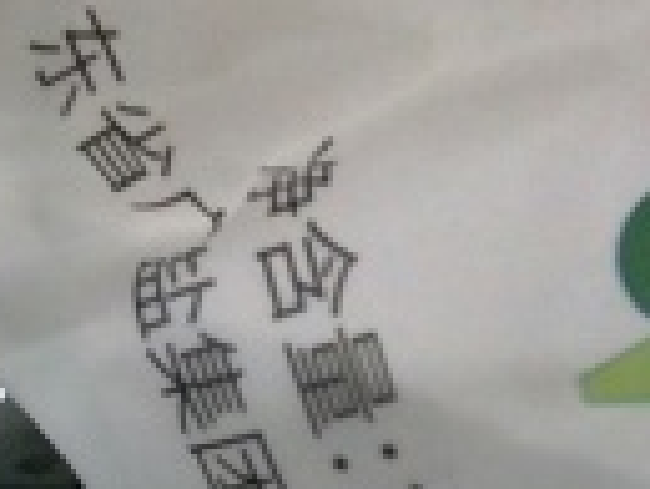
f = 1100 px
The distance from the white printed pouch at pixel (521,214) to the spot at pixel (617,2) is 1.3 centimetres.
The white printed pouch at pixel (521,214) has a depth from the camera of 6.3 centimetres.
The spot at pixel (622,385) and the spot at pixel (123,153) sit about 3.5 centimetres from each other.
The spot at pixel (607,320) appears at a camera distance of 6.2 centimetres.
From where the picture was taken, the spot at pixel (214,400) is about 6.8 centimetres away.
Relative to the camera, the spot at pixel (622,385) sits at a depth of 6.2 centimetres.
